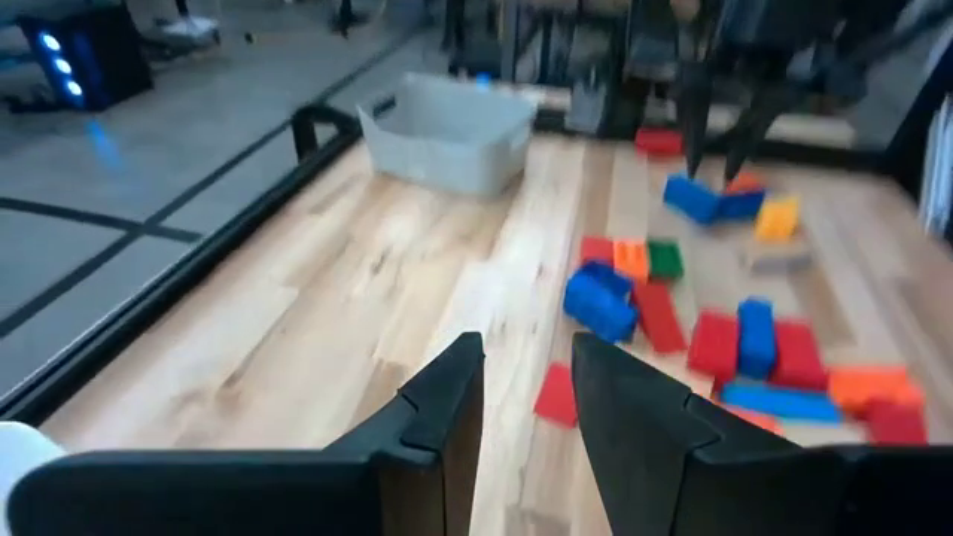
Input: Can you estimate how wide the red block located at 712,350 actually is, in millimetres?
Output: 34
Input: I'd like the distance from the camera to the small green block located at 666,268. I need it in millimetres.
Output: 456
